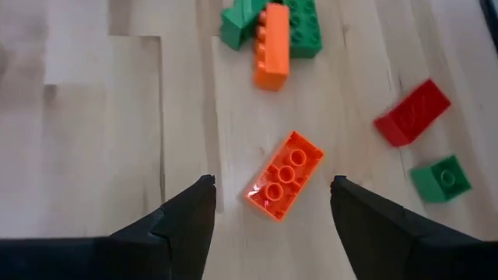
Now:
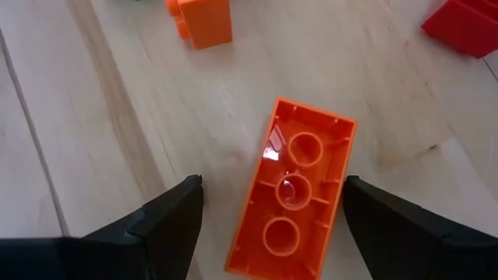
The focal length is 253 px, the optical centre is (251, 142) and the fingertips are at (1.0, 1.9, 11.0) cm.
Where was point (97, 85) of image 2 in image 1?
[201, 89]
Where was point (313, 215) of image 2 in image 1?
[290, 187]
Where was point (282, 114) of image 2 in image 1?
[292, 138]
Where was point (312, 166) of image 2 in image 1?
[298, 166]
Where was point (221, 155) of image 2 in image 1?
[253, 147]
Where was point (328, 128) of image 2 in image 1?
[311, 152]
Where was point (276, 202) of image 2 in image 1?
[277, 176]
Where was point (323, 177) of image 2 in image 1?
[301, 173]
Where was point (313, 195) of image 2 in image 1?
[294, 179]
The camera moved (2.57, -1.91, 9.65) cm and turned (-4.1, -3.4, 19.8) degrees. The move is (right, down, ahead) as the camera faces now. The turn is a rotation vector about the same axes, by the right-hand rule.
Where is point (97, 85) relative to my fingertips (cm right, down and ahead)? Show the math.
Match in image 1: (201, 89)
Lens distortion: small
Corrected for the turn = (201, 89) rotated by (4.1, 3.4, -19.8) degrees = (197, 89)
Shift in x = 197 − 97 = 100 px
Pixels from centre = 197 − 251 = -54 px
Depth = (focal length × move right − pixels from centre × move ahead) ÷ shift = (253 × 2.57 − (-54) × 9.65) ÷ 100 = (650.21 − (-521.1)) ÷ 100 = 1171.31 ÷ 100 = 11.7 cm
Right of the camera = (x − centre x) × depth ÷ focal length = (97 − 251) × 11.7 ÷ 253 = -7.1 cm
Down from the camera = (y − centre y) × depth ÷ focal length = (85 − 142) × 11.7 ÷ 253 = -2.6 cm
From the fingertips = (right, down, depth) − fingertips = (-7.1, -2.6, 11.7) − (1.0, 1.9, 11.0) = (-8.1, -4.5, 0.7) cm
Is that point where the fingertips would close? no
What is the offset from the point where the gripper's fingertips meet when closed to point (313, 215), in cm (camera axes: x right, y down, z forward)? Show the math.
Match in image 1: (290, 187)
Lens distortion: small
Corrected for the turn = (290, 187) rotated by (4.1, 3.4, -19.8) degrees = (315, 151)
Shift in y = 151 − 215 = -64 px
Pixels from centre = 151 − 142 = 9 px
Depth = (focal length × move down − pixels from centre × move ahead) ÷ shift = (253 × (-1.91) − 9 × 9.65) ÷ (-64) = (-483.23 − 86.85) ÷ (-64) = -570.08 ÷ (-64) = 8.9 cm
Right of the camera = (x − centre x) × depth ÷ focal length = (313 − 251) × 8.9 ÷ 253 = 2.2 cm
Down from the camera = (y − centre y) × depth ÷ focal length = (215 − 142) × 8.9 ÷ 253 = 2.6 cm
From the fingertips = (right, down, depth) − fingertips = (2.2, 2.6, 8.9) − (1.0, 1.9, 11.0) = (1.2, 0.7, -2.1) cm
Is that point where the fingertips would close? yes
